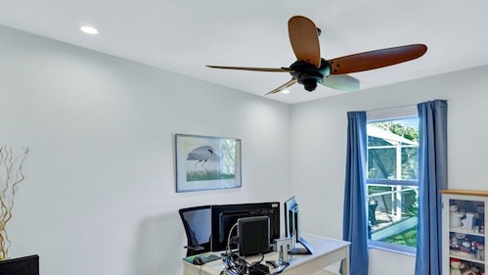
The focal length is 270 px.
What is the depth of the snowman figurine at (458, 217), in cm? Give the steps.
Opposite edges: (456, 204), (456, 228)
True size ≈ 23.4 cm
Apparent size = 228 − 204 = 24 px
Depth = focal length × true size / apparent size = 270 × 23.4 / 24 = 263.2 cm
